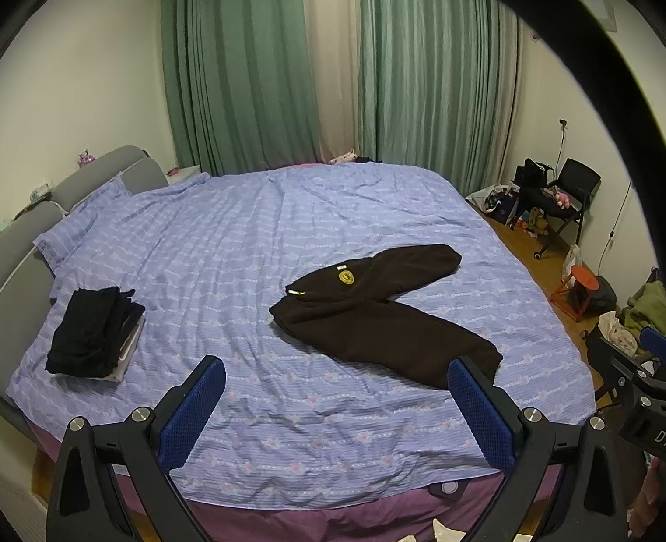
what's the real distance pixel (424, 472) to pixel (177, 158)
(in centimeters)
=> ~296.0 centimeters.
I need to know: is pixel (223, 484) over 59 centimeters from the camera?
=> No.
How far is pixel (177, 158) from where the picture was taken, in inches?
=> ~87.6 inches.
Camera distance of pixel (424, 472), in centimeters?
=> ~37.9 centimeters.
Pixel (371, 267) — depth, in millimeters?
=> ~749 millimeters.
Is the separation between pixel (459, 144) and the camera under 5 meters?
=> Yes.
